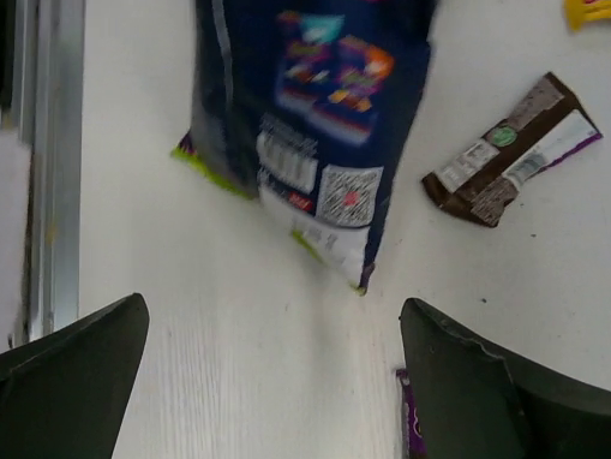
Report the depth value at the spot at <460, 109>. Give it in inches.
Its depth is about 14.5 inches.

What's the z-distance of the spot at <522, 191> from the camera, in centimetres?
It's about 35.1 centimetres away.

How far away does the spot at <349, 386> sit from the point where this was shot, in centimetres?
The spot at <349, 386> sits about 32.2 centimetres away.

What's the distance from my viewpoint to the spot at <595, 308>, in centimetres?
I'd estimate 32.9 centimetres.

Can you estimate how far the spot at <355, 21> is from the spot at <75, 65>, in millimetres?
Somewhere around 306 millimetres.

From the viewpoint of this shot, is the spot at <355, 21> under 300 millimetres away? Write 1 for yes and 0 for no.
1

